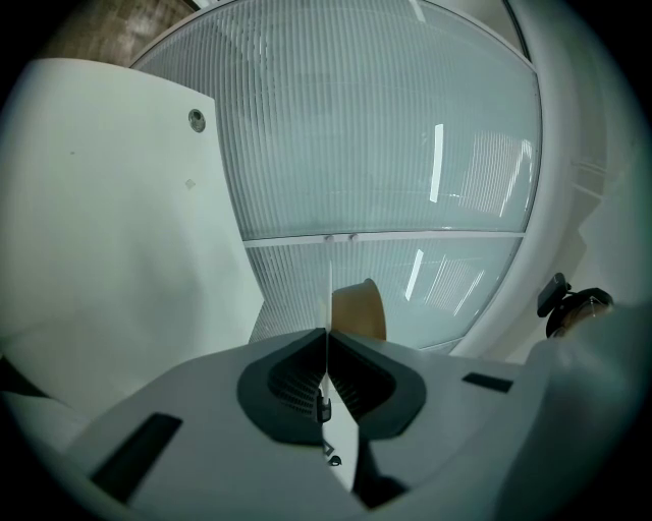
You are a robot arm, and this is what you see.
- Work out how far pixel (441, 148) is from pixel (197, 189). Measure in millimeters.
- They're about 809 mm apart.
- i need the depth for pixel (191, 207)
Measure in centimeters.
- That's 28 cm.
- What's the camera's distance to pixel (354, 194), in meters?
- 0.54 m or so.
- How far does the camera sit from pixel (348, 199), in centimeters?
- About 55 cm from the camera.
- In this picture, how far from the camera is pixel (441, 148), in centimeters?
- 43 cm.
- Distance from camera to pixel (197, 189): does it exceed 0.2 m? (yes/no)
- yes
